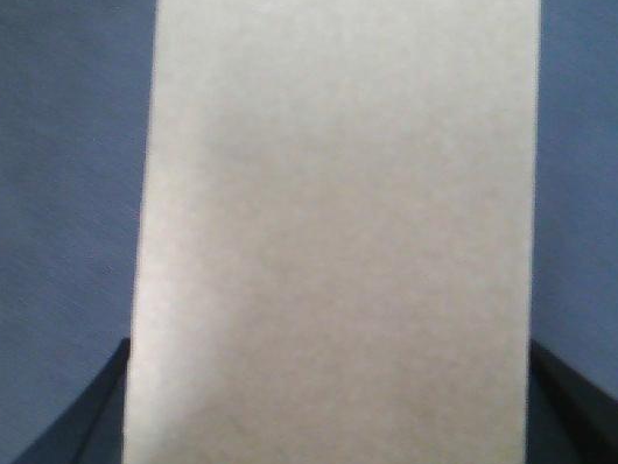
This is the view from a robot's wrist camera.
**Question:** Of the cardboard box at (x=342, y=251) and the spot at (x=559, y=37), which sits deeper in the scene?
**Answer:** spot at (x=559, y=37)

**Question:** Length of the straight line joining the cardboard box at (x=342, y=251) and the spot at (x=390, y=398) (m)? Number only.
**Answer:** 0.021

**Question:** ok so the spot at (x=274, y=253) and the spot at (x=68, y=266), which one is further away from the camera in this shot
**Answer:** spot at (x=68, y=266)

